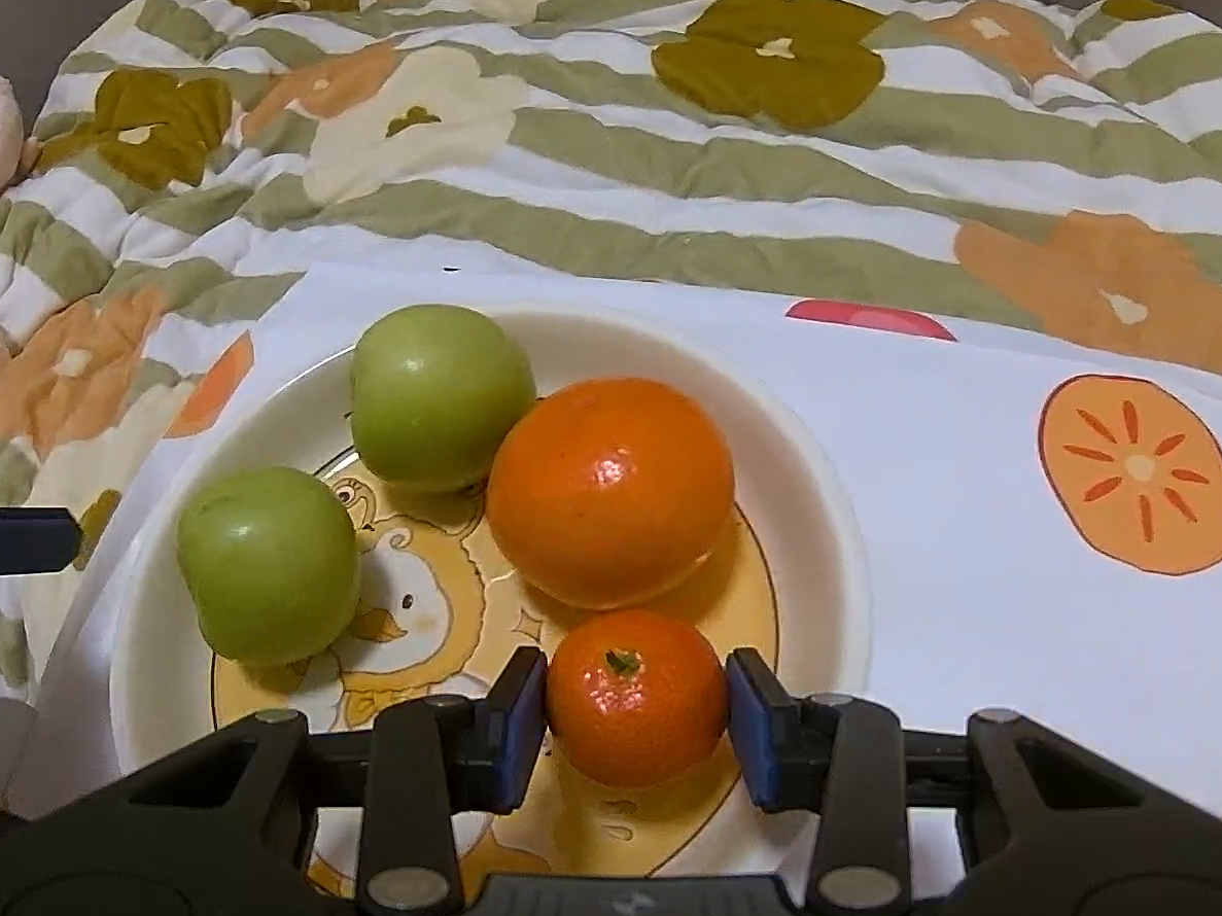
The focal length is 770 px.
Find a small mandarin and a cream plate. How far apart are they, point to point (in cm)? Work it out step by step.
Small mandarin: pixel (634, 701), depth ~ 12.3 cm
Cream plate: pixel (825, 511), depth ~ 18.5 cm
Gap across the image ~ 5.6 cm
Depth gap = 18.5 - 12.3 = 6.2 cm
Distance = sqrt(gap across the image**2 + depth gap**2) = sqrt(5.6**2 + 6.2**2) = 8.4 cm
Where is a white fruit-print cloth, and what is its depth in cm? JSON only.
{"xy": [979, 490], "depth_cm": 22.3}
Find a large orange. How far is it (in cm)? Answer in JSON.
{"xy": [614, 490], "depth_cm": 17.2}
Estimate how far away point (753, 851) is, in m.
0.133
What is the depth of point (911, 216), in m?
0.576
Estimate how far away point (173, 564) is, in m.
0.199
